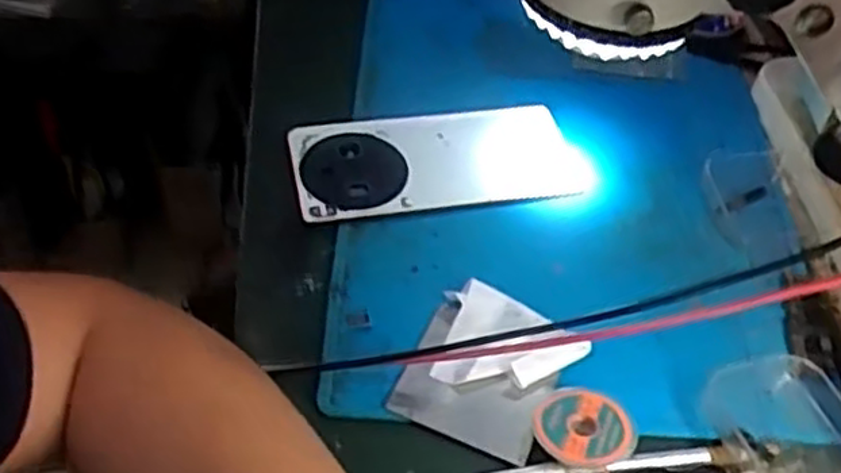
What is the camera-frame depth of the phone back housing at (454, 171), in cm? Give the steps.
Edges: (294, 185), (578, 153)
Real span across the view: about 16.4 cm
Apparent span = sqrt((578 - 294)^2 + (185 - 153)^2) = 286 px
Focal length: about 880 px
Distance from the camera = focal length * real span / apparent span = 880 * 16.4 / 286 = 50.5 cm
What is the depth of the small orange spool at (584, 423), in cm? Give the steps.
Edges: (532, 428), (634, 428)
Real span across the view: about 4.5 cm
Apparent span = 634 - 532 = 102 px
Distance from the camera = focal length * real span / apparent span = 880 * 4.5 / 102 = 38.8 cm
